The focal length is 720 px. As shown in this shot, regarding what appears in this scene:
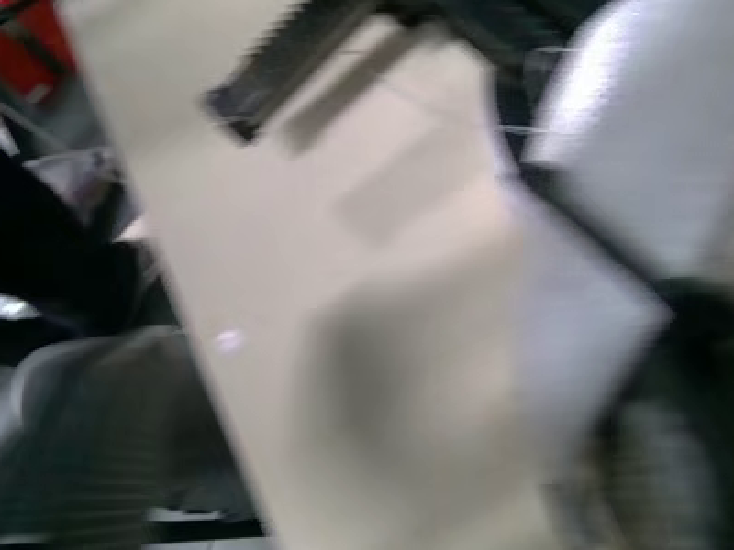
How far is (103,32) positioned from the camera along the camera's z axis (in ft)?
0.724

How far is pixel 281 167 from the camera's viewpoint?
17.3 cm

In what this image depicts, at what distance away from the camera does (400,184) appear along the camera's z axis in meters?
0.158

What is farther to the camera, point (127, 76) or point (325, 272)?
point (127, 76)

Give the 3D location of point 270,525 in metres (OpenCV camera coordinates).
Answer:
(-0.019, 0.049, 0.139)

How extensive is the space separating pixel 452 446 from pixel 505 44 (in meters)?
0.069

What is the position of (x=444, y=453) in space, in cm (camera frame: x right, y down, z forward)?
(1.4, 3.3, 13.1)

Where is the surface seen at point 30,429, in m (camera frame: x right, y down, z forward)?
(-0.037, 0.017, 0.075)

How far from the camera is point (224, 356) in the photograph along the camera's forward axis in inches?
6.25

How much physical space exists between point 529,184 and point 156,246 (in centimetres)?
12.3

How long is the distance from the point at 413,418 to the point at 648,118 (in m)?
0.080

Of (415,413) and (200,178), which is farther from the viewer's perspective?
(200,178)

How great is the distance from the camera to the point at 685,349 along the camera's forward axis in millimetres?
73

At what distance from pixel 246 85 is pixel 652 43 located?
0.099 m

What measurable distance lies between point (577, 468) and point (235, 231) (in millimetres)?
109

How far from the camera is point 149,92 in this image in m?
0.202

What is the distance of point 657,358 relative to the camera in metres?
0.073

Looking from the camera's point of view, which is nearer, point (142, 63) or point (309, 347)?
point (309, 347)

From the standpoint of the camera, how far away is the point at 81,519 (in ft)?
0.217

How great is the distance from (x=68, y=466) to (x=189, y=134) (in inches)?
5.31

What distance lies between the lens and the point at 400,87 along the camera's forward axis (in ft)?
0.549
